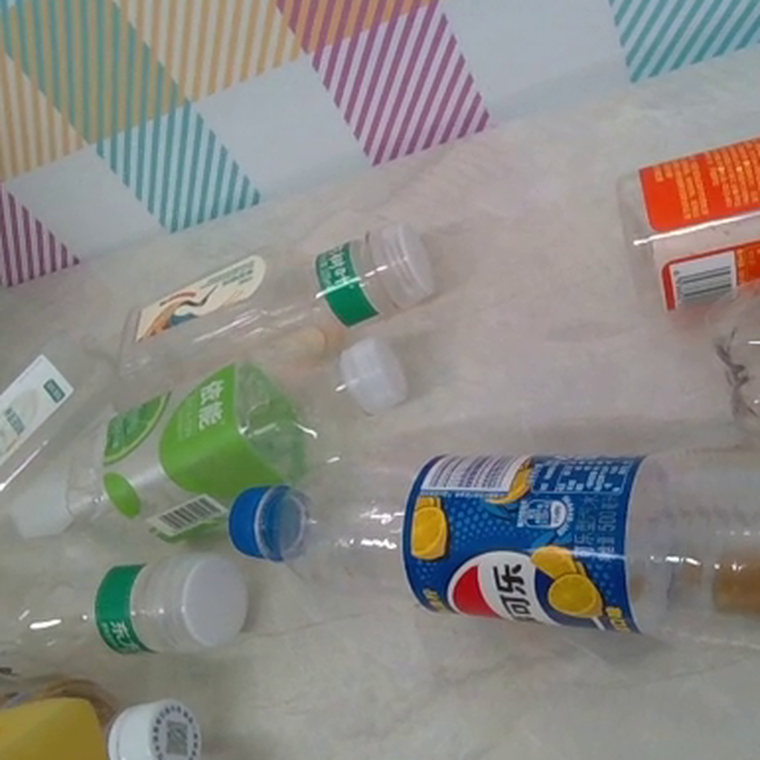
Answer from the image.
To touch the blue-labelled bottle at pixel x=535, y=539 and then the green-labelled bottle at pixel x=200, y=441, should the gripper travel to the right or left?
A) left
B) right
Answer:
A
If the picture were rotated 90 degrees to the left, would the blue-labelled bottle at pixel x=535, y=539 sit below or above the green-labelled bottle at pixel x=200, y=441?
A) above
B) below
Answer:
A
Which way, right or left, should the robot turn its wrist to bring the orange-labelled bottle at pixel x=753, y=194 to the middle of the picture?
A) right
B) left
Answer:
A
